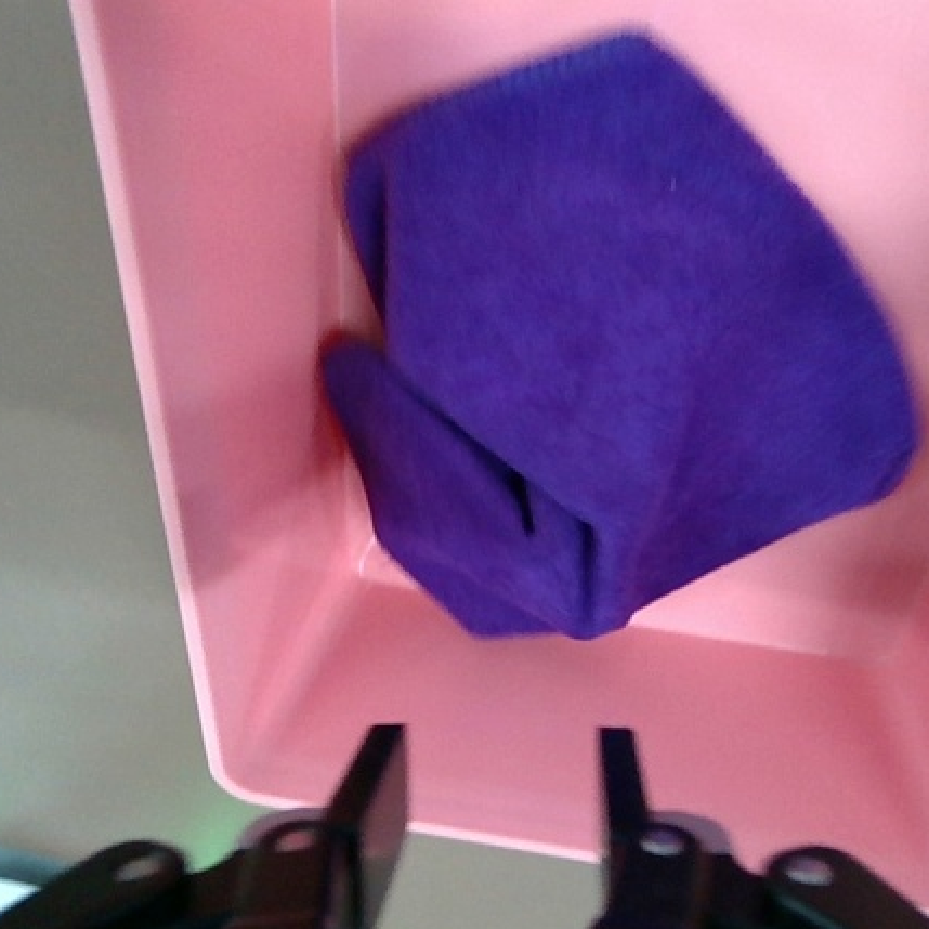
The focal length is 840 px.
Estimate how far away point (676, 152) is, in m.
0.23
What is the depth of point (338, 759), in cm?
27.8
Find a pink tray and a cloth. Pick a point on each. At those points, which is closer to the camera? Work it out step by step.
Pink tray: pixel (895, 689), depth ≈ 32.8 cm
Cloth: pixel (635, 375), depth ≈ 24.4 cm
Comparison: 24.4 < 32.8
Closer: cloth
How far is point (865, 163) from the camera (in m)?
0.24
